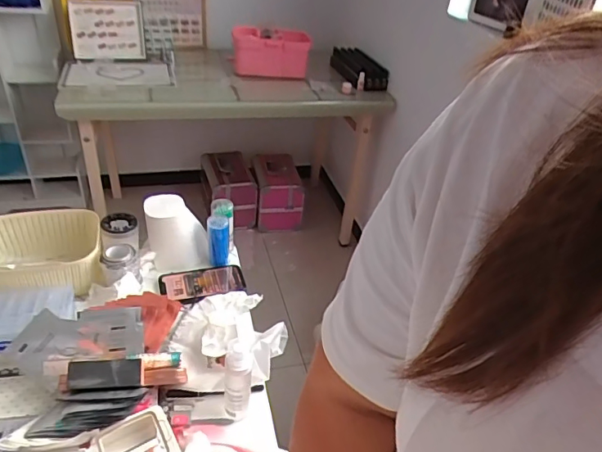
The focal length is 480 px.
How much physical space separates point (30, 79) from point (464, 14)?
1593mm

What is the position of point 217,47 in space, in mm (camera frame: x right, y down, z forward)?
(-337, -714, 1936)

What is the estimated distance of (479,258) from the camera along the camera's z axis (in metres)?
0.225

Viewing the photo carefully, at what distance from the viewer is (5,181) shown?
7.094 ft

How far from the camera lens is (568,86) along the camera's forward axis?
0.208m

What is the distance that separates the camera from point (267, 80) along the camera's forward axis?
1784mm

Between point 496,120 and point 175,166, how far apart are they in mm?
2346

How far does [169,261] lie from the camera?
898mm

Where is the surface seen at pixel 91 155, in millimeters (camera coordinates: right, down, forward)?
(-815, -272, 1873)

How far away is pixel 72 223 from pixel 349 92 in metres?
1.209

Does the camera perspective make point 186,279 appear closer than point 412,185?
No

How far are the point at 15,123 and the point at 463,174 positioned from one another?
2182mm

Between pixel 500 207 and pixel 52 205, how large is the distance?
250.1 cm

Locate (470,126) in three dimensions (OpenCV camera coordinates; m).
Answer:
(0.085, -0.050, 0.241)

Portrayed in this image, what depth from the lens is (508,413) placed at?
0.595 ft

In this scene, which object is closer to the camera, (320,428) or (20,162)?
(320,428)

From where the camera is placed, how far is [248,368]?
2.023 feet

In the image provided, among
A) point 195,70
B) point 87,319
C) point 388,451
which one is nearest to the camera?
point 388,451

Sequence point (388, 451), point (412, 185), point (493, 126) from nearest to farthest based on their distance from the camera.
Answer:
point (493, 126) → point (412, 185) → point (388, 451)

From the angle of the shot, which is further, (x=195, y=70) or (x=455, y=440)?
(x=195, y=70)

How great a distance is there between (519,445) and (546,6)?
125.6 cm

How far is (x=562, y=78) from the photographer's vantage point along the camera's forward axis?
0.693ft

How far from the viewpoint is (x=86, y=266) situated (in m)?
0.799
